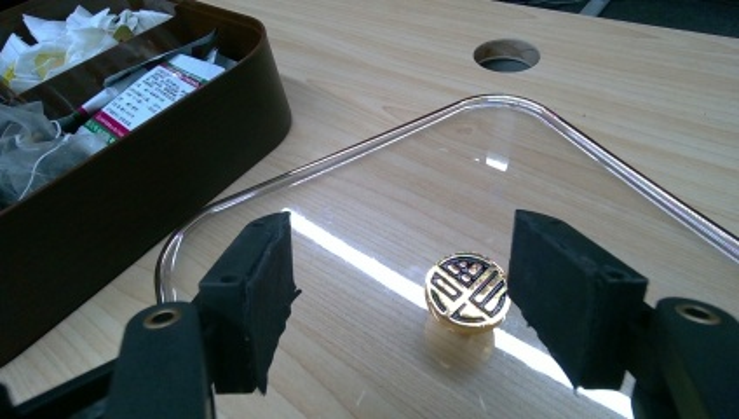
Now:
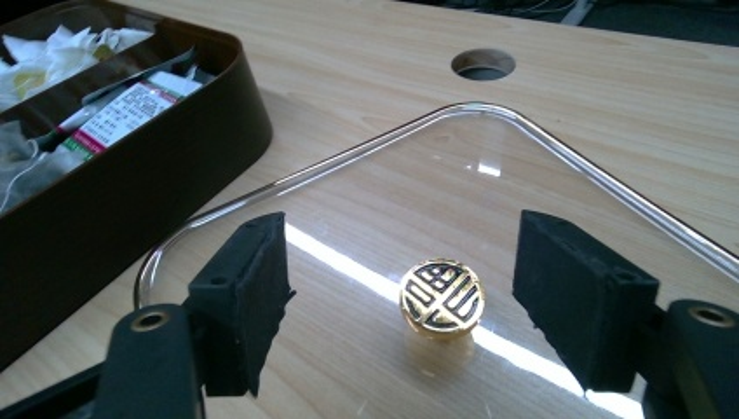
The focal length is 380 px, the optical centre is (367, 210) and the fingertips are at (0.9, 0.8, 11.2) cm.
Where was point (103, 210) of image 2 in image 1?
[126, 193]
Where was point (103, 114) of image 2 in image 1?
[124, 96]
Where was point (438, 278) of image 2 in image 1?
[465, 272]
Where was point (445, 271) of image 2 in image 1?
[471, 265]
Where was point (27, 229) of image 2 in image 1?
[52, 210]
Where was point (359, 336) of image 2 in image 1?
[380, 326]
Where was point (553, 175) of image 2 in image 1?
[577, 170]
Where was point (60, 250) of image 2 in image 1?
[83, 232]
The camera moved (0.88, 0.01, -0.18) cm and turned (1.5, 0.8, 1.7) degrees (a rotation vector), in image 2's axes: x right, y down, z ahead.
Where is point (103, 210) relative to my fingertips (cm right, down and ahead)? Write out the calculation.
In image 1: (126, 193)
Lens distortion: small
With the camera's turn undone = (126, 193) rotated by (-1.5, -0.8, -1.7) degrees = (118, 210)
Shift in x = 118 − 103 = 15 px
Pixels from centre = 118 − 367 = -249 px
Depth = (focal length × move right − pixels from centre × move ahead) ÷ shift = (380 × 0.88 − (-249) × (-0.18)) ÷ 15 = (334.4 − 44.82) ÷ 15 = 289.58 ÷ 15 = 19.3 cm
Right of the camera ≈ -13.6 cm
Down from the camera ≈ 0.0 cm
Offset = (right, down, depth) − fingertips = (-13.6, 0.0, 19.3) − (0.9, 0.8, 11.2) = (-14.5, -0.8, 8.1) cm
Is that point where the fingertips would close? no
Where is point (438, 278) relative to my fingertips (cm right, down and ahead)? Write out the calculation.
In image 1: (465, 272)
Lens distortion: small
With the camera's turn undone = (465, 272) rotated by (-1.5, -0.8, -1.7) degrees = (462, 279)
Shift in x = 462 − 438 = 24 px
Pixels from centre = 462 − 367 = 95 px
Depth = (focal length × move right − pixels from centre × move ahead) ÷ shift = (380 × 0.88 − 95 × (-0.18)) ÷ 24 = (334.4 − (-17.1)) ÷ 24 = 351.5 ÷ 24 = 14.6 cm
Right of the camera = (x − centre x) × depth ÷ focal length = (438 − 367) × 14.6 ÷ 380 = 2.7 cm
Down from the camera = (y − centre y) × depth ÷ focal length = (278 − 210) × 14.6 ÷ 380 = 2.6 cm
Offset = (right, down, depth) − fingertips = (2.7, 2.6, 14.6) − (0.9, 0.8, 11.2) = (1.8, 1.8, 3.4) cm
Is that point where the fingertips would close? no
